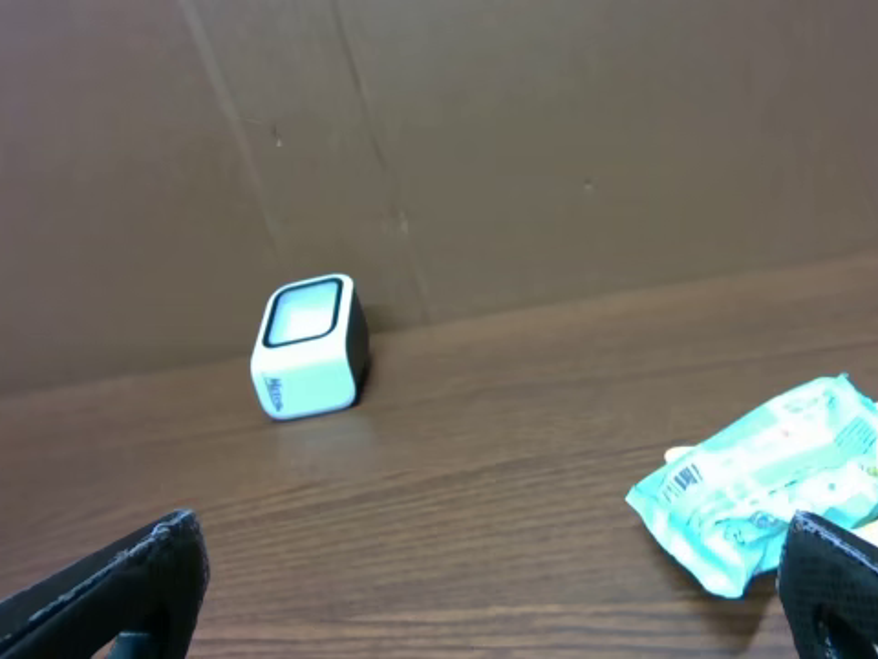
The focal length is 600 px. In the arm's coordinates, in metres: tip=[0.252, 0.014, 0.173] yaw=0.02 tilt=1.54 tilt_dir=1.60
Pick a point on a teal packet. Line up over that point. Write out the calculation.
Teal packet: at (814, 454)
Where the gripper would land: below the image
Offset right in the image ~ 0.126 m
Offset up in the image ~ 0.156 m
Image right, in the arm's axes = (cos(yaw), sin(yaw)) = (cos(0.02), sin(0.02)) = (1.000, 0.020)
Image up, in the arm's axes = (-sin(yaw), cos(yaw)) = (-0.020, 1.000)
Move = offset right * image right + offset up * image up = 0.126 * (1.000, 0.020) + 0.156 * (-0.020, 1.000) = (0.123, 0.159) m
Goal = tip + move = (0.252, 0.014) + (0.123, 0.159) = (0.375, 0.173) m
Distance to move = sqrt(0.123**2 + 0.159**2) = 0.201 m
Lined up before moving (within 0.02 m)? 0.201 >= 0.02, so no
